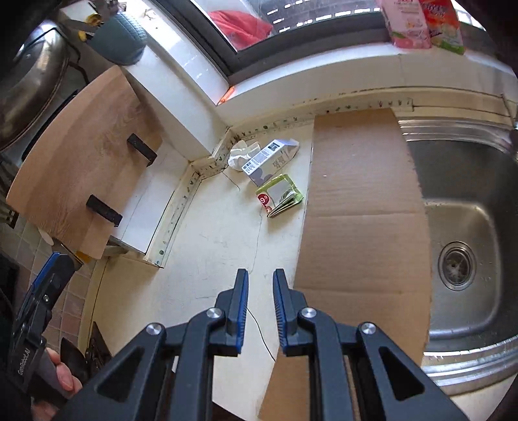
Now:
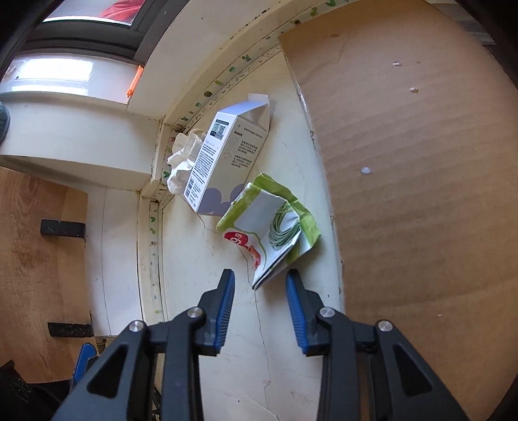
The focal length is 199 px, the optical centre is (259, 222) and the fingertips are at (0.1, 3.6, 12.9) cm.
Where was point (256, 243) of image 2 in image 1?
[271, 204]
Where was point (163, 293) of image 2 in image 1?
[176, 231]
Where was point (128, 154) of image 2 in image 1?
[203, 134]
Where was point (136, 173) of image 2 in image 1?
[202, 147]
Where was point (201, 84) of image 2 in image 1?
[265, 120]
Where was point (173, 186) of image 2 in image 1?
[233, 163]
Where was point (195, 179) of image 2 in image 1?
[252, 163]
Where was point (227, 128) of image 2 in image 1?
[278, 148]
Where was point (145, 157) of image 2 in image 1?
[211, 143]
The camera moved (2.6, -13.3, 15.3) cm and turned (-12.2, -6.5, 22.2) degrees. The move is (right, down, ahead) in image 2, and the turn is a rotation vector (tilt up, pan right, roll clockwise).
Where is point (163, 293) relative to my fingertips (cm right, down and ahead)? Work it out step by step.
Match in image 1: (176, 231)
Lens distortion: too large to triangulate
Depth by eye ≈ 30.4 cm
Right of the camera ≈ -17.0 cm
Down from the camera ≈ 12.4 cm
Offset = (right, down, depth) - fingertips = (-17.0, 12.4, 30.4) - (0.1, 3.6, 12.9) = (-17.1, 8.8, 17.5) cm
Between the fingers? no
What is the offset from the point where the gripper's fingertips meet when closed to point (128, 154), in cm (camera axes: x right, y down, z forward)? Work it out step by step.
Match in image 1: (203, 134)
Lens distortion: too large to triangulate
Depth by eye ≈ 23.7 cm
Right of the camera ≈ -19.6 cm
Down from the camera ≈ -10.2 cm
Offset = (right, down, depth) - fingertips = (-19.6, -10.2, 23.7) - (0.1, 3.6, 12.9) = (-19.7, -13.8, 10.8) cm
Between the fingers? no
